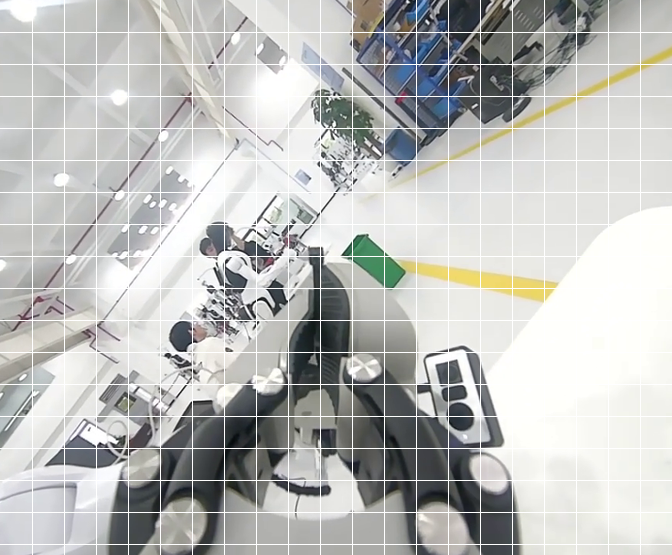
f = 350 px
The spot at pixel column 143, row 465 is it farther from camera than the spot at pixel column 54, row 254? No
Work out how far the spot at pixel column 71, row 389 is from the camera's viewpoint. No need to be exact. About 5.6 m
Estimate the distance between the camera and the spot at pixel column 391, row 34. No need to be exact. About 4.6 m
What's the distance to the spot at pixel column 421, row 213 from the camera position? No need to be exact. About 3.6 m
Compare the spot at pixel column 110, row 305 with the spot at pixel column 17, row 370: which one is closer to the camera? The spot at pixel column 17, row 370
